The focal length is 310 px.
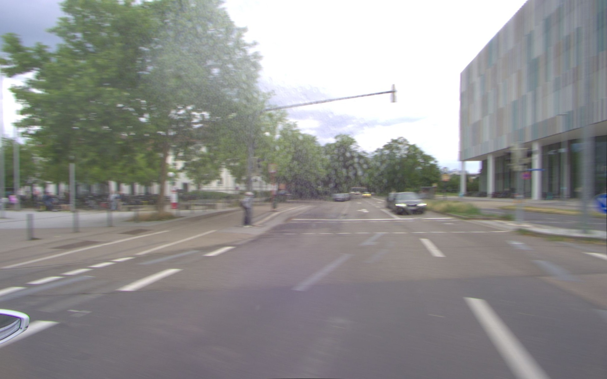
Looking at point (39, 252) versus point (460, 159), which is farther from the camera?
point (460, 159)

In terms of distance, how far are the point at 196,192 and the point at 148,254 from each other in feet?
158

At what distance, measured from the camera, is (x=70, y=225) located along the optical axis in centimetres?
1482

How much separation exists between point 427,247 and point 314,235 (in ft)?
14.6

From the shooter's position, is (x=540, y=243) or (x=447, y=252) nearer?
(x=447, y=252)

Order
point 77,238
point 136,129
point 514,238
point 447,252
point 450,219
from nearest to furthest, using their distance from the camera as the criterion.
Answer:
point 447,252
point 514,238
point 77,238
point 136,129
point 450,219

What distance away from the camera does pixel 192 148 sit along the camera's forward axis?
19.6 metres

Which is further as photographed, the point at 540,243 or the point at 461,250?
the point at 540,243

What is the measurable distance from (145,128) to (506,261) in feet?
42.8

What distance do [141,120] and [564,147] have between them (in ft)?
199

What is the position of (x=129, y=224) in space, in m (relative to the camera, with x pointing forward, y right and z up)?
(14.30, -8.03, -1.29)

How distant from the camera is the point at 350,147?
79.0 metres

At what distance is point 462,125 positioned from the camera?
232 ft

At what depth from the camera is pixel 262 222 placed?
1664 centimetres

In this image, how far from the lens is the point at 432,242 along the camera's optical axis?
9461 mm

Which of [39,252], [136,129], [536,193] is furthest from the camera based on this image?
[536,193]

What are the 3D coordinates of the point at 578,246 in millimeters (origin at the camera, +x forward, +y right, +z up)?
(8174, 7241, -1307)

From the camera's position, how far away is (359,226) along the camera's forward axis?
14.8 metres

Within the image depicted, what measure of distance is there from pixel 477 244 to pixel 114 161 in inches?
669

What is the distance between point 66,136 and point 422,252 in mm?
13934

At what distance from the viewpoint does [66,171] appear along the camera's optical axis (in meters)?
30.8

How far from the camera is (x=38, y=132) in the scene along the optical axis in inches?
514

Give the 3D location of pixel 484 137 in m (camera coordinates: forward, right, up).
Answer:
(59.18, 34.38, 10.65)
